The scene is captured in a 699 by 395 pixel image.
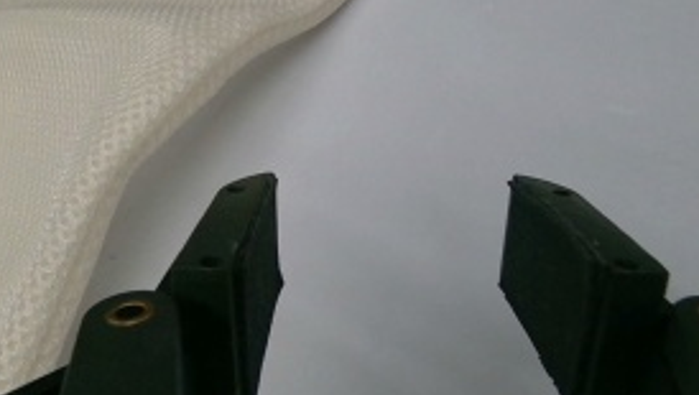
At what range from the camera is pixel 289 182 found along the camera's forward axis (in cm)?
19.3

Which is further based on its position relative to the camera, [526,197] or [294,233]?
[294,233]

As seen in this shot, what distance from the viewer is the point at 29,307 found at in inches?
7.12

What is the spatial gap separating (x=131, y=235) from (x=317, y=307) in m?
0.075

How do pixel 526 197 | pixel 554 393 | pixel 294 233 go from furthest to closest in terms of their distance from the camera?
pixel 294 233, pixel 554 393, pixel 526 197

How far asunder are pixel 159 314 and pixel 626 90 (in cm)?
17.4

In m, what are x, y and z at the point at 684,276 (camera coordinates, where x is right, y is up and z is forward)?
(0.092, -0.022, 0.152)

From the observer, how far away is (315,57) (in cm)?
22.3

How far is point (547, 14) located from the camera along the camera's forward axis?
0.702 feet

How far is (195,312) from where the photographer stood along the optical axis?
0.243ft

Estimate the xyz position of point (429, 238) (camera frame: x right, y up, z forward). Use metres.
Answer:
(0.025, -0.013, 0.172)

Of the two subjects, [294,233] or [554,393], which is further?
[294,233]

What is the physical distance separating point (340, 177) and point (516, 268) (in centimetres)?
9.8

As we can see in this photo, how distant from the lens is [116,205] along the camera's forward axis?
20.2 cm

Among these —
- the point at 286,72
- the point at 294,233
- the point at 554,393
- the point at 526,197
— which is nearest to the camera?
the point at 526,197

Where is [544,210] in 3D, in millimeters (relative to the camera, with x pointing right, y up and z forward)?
(31, -2, 89)

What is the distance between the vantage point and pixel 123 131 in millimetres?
212

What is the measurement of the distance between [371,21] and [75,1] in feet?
0.536

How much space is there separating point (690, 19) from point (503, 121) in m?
0.079

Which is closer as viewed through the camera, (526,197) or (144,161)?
(526,197)

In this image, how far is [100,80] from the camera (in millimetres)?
232

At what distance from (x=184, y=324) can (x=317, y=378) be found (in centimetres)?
8.7

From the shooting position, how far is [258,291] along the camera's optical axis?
8.5 cm
